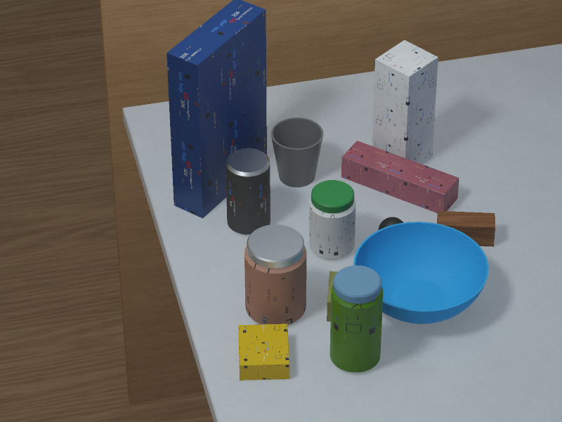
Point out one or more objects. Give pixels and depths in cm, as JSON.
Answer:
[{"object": "bowl", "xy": [424, 270], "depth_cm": 287.2}, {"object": "jar", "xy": [331, 219], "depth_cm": 284.7}]

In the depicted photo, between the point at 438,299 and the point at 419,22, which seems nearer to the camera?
the point at 438,299

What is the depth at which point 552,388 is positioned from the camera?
8.849ft

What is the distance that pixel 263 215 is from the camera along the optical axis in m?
2.928

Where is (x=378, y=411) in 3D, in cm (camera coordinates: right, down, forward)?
(13.4, 27.4, 266.4)

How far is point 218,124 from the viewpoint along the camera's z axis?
2.908m

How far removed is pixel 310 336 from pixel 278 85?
1.984 ft

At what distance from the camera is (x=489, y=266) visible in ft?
9.487

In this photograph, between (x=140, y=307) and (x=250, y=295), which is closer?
(x=250, y=295)

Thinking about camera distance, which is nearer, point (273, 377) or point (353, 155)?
point (273, 377)

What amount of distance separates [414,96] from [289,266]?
1.302 ft

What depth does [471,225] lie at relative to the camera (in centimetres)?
290.6

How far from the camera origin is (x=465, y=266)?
9.335 feet

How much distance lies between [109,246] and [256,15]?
1.335 metres

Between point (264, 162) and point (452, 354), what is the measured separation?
16.01 inches

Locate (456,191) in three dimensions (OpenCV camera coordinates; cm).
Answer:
(26.9, -3.0, 299.6)

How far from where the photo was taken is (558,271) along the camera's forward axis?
2884 mm

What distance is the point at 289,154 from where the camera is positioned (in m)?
2.982
